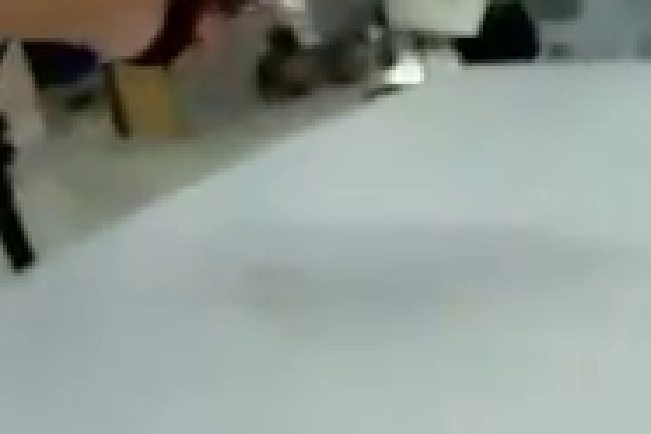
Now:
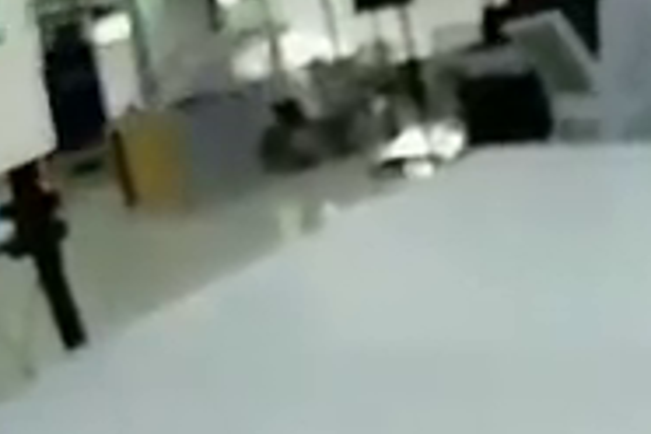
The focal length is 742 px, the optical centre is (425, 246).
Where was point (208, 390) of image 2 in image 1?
[132, 312]
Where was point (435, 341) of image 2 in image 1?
[371, 259]
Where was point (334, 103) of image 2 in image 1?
[329, 32]
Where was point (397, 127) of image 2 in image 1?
[392, 55]
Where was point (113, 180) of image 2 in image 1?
[106, 110]
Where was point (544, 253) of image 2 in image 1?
[503, 169]
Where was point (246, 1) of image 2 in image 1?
out of view
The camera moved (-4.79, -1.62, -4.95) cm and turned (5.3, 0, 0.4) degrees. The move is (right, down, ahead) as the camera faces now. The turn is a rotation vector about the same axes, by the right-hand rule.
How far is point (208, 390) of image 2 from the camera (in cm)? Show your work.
Same point in image 1: (132, 312)
Lens distortion: too large to triangulate
Depth by eye: about 58.1 cm
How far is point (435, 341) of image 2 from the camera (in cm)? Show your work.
Same point in image 1: (371, 259)
Lens distortion: small
With the camera's turn undone = (371, 259) rotated by (-5.3, 0, -0.4) degrees = (371, 328)
Shift in x = 371 - 435 = -64 px
Pixels from centre = 371 - 425 = -54 px
Depth = (focal length * move right - pixels from centre * move ahead) / shift = (742 * (-4.79) - (-54) * (-4.95)) / (-64) = (-3554.18 - 267.3) / (-64) = -3821.48 / (-64) = 59.7 cm
